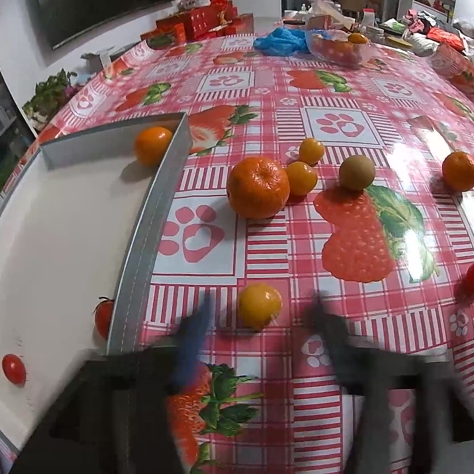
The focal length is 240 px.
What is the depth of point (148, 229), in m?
0.131
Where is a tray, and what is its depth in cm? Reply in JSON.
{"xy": [58, 249], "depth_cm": 14.8}
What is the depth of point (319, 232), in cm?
15.2
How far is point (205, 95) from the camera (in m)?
0.261
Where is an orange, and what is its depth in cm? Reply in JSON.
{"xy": [257, 184], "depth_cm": 13.6}
